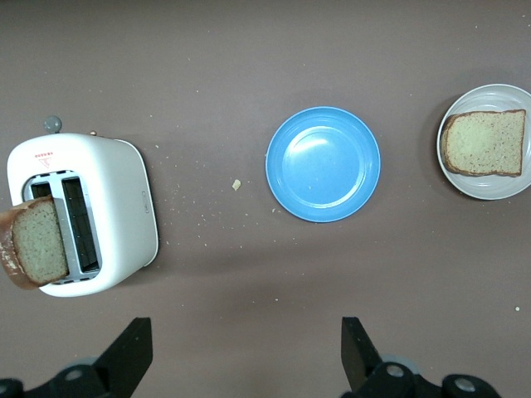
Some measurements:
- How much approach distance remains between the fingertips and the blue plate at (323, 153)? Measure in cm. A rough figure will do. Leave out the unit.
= 42
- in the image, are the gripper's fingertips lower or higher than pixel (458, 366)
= higher
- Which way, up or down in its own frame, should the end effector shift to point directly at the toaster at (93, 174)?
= up
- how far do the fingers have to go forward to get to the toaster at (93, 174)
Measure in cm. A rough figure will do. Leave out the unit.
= 26
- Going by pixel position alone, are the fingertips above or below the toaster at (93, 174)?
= below
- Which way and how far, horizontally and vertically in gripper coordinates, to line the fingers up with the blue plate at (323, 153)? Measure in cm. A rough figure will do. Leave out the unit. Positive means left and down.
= [-11, -11]
